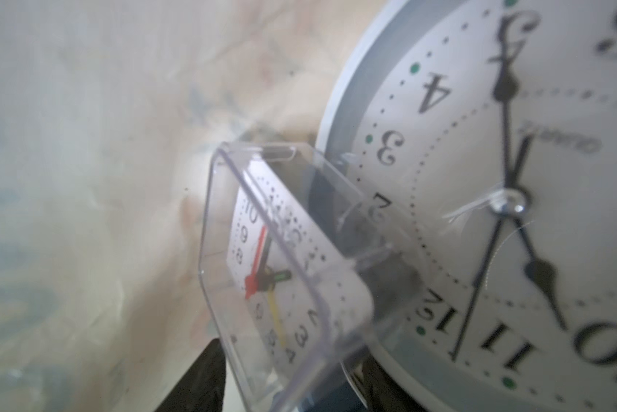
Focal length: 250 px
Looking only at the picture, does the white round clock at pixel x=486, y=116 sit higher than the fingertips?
yes
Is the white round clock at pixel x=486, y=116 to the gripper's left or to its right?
right
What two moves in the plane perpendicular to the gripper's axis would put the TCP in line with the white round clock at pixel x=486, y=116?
2.3in right, 3.1in up
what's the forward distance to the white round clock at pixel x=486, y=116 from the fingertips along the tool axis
approximately 0.7in
